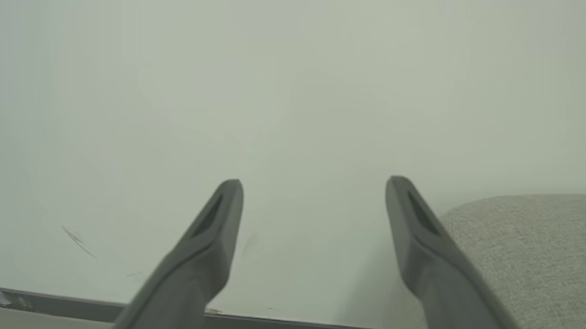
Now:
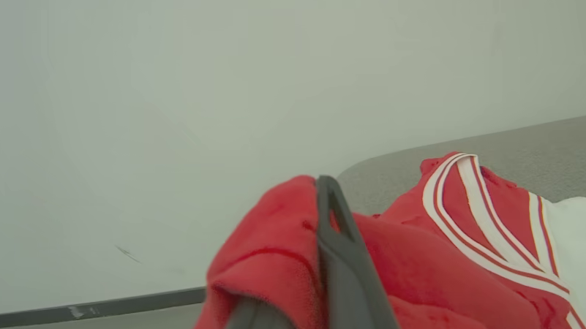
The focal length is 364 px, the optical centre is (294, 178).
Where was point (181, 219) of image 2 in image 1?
[162, 214]
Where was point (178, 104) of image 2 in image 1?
[192, 27]
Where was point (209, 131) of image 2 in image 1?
[236, 88]
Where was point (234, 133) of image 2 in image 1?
[279, 100]
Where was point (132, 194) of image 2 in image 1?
[93, 160]
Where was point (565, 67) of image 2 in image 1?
out of view
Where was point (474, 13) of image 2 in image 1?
out of view
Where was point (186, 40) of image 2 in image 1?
out of view
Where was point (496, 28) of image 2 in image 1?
out of view
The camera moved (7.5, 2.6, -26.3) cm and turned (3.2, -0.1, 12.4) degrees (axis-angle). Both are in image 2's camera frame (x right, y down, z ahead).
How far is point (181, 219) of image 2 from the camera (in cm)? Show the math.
In image 1: (162, 214)
Lens distortion: small
Without the rotation = (162, 214) rotated by (-3.2, 0.1, -12.4) degrees = (175, 262)
Disparity in y = 262 - 219 = 43 px
Pixels from centre = 262 - 178 = 84 px
Depth = (focal length * move down - pixels from centre * move ahead) / disparity = (364 * 2.6 - 84 * (-26.3)) / 43 = (946.4 - (-2209.2)) / 43 = 3155.6 / 43 = 73.4 cm
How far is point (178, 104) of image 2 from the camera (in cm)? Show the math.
In image 1: (192, 27)
Lens distortion: small
Without the rotation = (192, 27) rotated by (-3.2, 0.1, -12.4) degrees = (167, 75)
Disparity in y = 75 - 104 = -29 px
Pixels from centre = 75 - 178 = -103 px
Depth = (focal length * move down - pixels from centre * move ahead) / disparity = (364 * 2.6 - (-103) * (-26.3)) / (-29) = (946.4 - 2708.9) / (-29) = -1762.5 / (-29) = 60.8 cm
